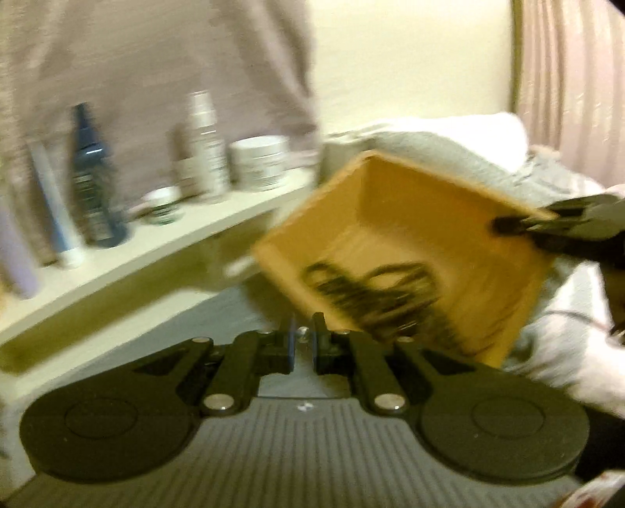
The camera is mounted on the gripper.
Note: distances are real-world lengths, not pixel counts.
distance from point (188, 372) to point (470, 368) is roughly 79 mm
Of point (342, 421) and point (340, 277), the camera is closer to point (342, 421).
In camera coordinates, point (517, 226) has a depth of 230 mm.
